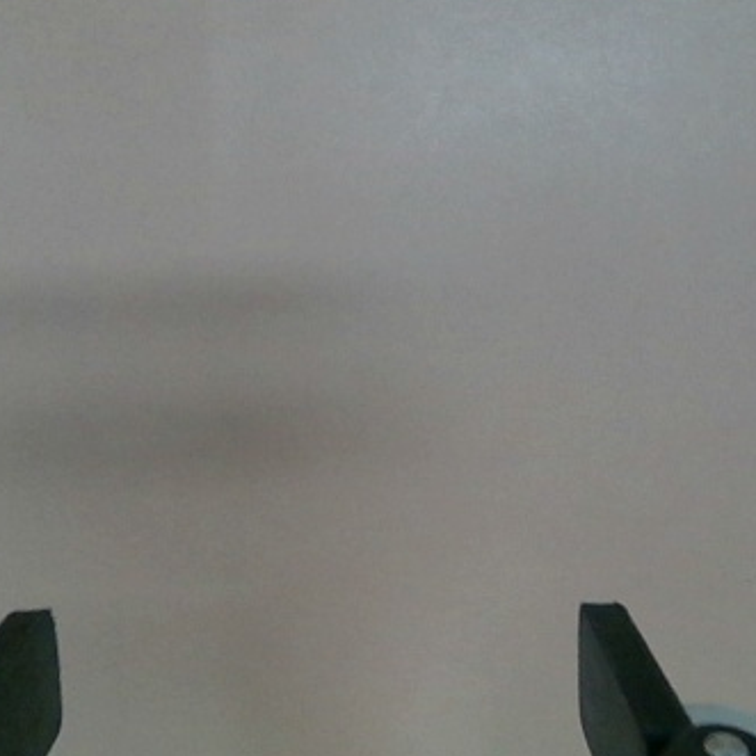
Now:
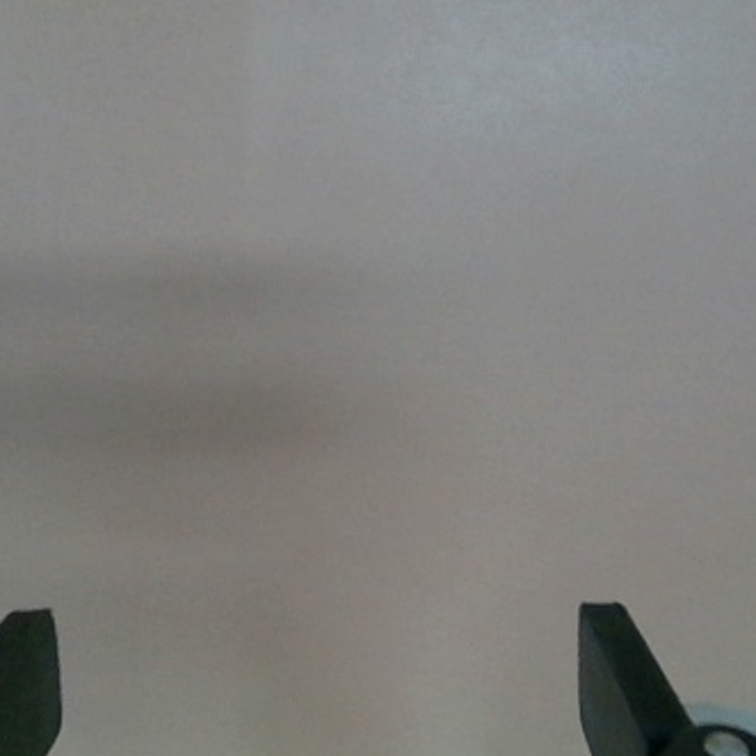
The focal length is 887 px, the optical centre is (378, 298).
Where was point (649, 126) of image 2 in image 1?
[627, 133]
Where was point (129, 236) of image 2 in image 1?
[93, 266]
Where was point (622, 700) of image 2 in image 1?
on the gripper
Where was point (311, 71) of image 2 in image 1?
[275, 90]
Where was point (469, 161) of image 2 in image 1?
[441, 175]
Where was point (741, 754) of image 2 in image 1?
on the gripper
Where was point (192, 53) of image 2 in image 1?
[152, 76]
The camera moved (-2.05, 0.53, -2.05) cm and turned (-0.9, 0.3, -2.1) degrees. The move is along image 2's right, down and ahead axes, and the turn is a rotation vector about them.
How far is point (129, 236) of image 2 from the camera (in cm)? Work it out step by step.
Same point in image 1: (93, 266)
Lens distortion: small
Without the rotation = (93, 266) rotated by (0.9, -0.3, 2.1) degrees = (89, 241)
Disparity in x = 89 - 129 = -40 px
Pixels from centre = 89 - 378 = -289 px
Depth = (focal length * move right - pixels from centre * move ahead) / disparity = (887 * (-2.05) - (-289) * (-2.05)) / (-40) = (-1818.35 - 592.45) / (-40) = -2410.8 / (-40) = 60.3 cm
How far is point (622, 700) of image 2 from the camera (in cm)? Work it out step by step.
Same point in image 1: it moves with the camera, so can't triangulate
Depth by eye ≈ 12.1 cm
